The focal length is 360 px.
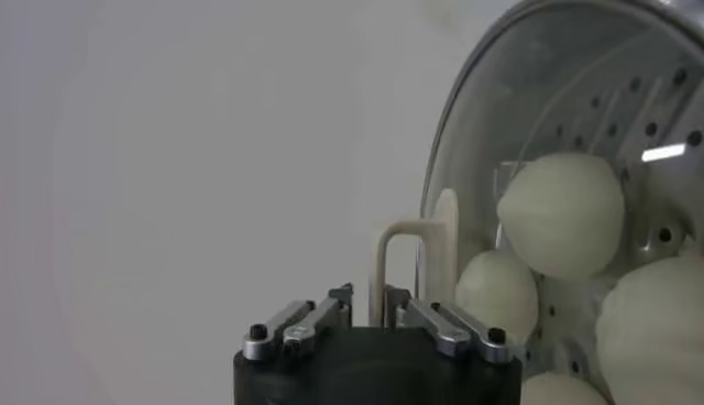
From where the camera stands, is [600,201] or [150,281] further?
[150,281]

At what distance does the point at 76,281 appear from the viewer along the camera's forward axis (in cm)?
47.4

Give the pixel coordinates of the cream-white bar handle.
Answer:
[382, 258]

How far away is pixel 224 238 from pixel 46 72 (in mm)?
312

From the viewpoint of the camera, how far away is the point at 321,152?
1.622 ft

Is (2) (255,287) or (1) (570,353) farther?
(2) (255,287)

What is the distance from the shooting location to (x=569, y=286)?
0.240 m

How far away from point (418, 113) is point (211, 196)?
0.304 metres

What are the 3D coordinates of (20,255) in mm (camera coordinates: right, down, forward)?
(-437, 67, 469)

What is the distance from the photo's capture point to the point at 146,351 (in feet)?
1.582

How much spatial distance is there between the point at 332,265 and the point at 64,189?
0.366 meters

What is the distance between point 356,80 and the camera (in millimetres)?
496

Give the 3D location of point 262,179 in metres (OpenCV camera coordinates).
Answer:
(-0.125, -0.033, 0.493)

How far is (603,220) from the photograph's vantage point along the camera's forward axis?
0.656ft

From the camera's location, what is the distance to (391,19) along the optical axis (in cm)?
50.6

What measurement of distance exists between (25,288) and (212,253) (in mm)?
244

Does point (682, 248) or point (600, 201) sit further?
point (600, 201)

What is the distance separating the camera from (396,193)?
503mm
